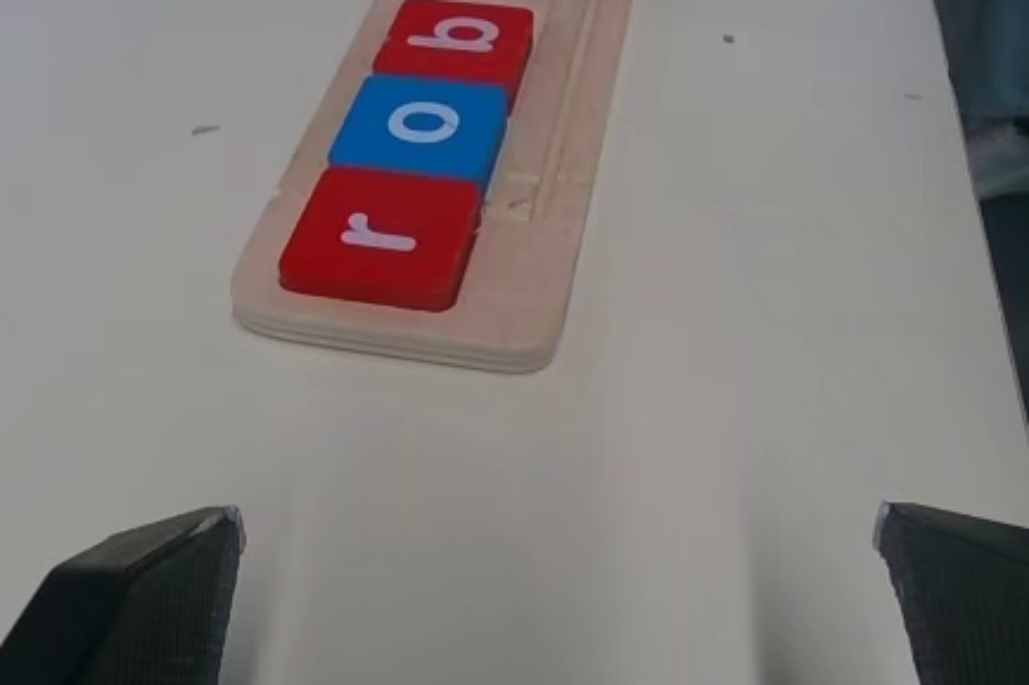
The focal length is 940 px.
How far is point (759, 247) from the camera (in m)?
0.197
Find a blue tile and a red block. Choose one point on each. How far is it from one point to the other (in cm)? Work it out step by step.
Blue tile: pixel (420, 126), depth ≈ 20.1 cm
Red block: pixel (382, 235), depth ≈ 18.3 cm
Gap in the image plane ≈ 2.8 cm
Depth gap = 20.1 − 18.3 = 1.8 cm
Distance = √(gap in the image plane² + depth gap²) = √(2.8² + 1.8²) = 3.3 cm
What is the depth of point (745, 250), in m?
0.197
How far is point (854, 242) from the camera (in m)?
0.199
